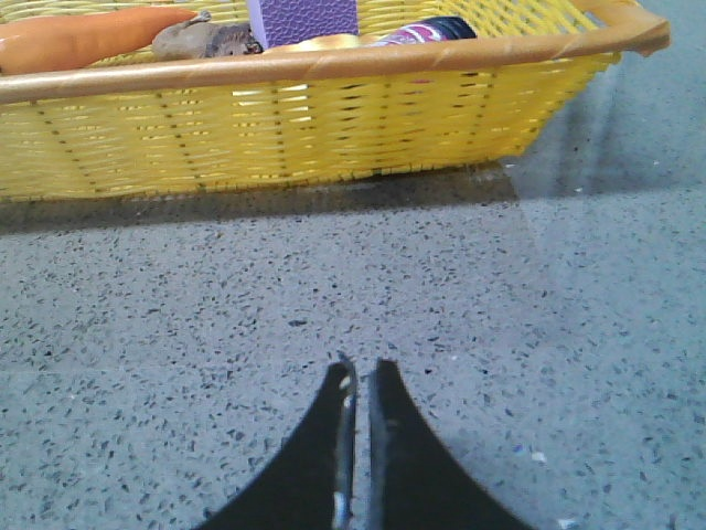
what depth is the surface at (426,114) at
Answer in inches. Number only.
8

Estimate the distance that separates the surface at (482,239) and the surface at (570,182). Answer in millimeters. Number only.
64

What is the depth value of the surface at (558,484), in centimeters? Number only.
14

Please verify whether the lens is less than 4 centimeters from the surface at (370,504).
No

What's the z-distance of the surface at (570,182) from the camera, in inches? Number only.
10

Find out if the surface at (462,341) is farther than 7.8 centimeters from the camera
Yes

